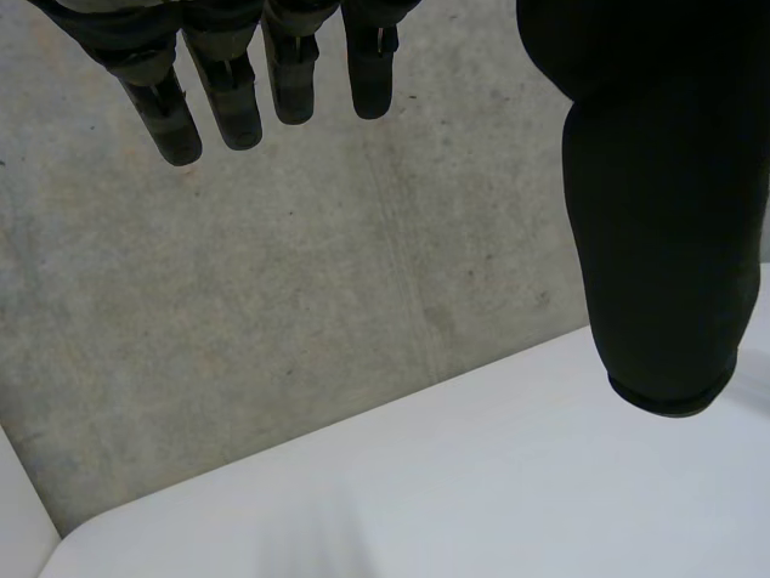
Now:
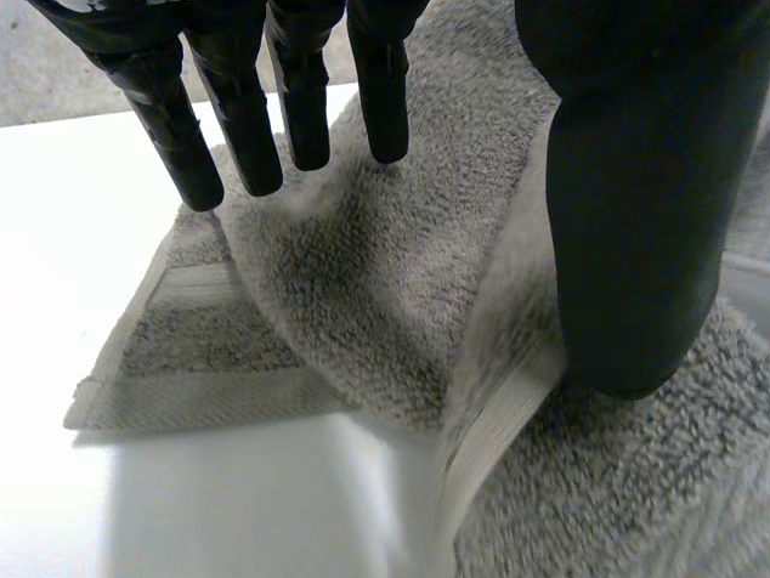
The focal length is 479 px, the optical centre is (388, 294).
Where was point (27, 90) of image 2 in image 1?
[294, 414]
